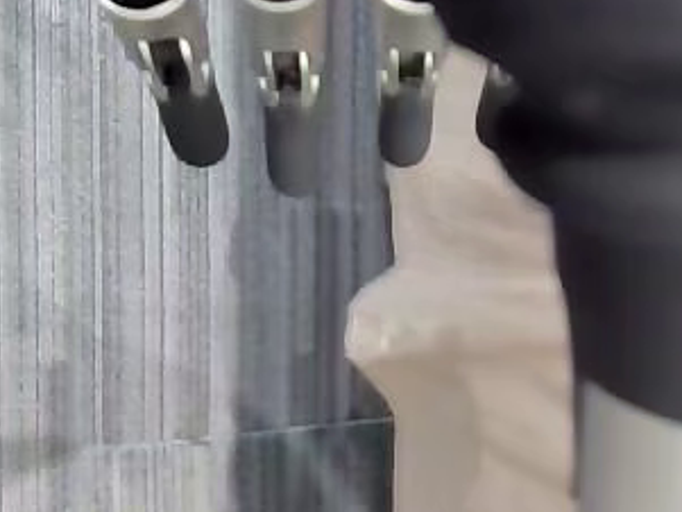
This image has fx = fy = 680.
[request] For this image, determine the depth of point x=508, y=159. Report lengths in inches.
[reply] 2.6 inches, roughly.
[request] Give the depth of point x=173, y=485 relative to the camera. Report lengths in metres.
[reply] Point x=173, y=485 sits about 0.609 metres away.
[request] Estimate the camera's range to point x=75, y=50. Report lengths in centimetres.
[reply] Its depth is about 59.3 centimetres.
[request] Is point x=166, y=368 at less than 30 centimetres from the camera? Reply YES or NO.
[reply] NO
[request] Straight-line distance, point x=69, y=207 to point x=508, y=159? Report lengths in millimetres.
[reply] Straight line: 576 millimetres.
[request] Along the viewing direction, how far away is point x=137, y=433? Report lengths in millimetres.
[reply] That's 599 millimetres.
